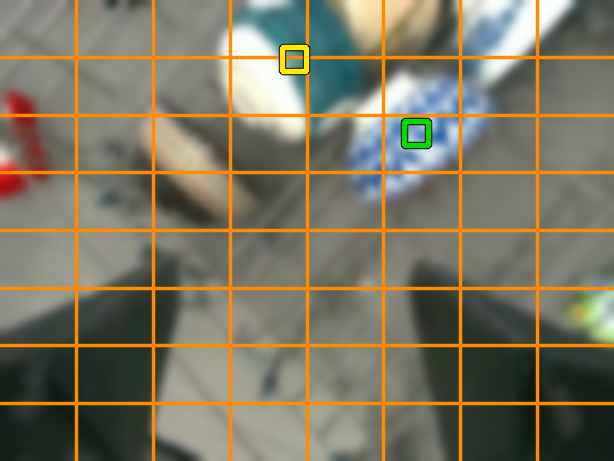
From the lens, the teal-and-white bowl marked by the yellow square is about 29.5 centimeters away.
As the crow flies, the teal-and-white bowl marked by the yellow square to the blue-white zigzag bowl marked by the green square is 9.2 centimeters.
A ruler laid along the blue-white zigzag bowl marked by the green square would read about 9.8 centimeters.
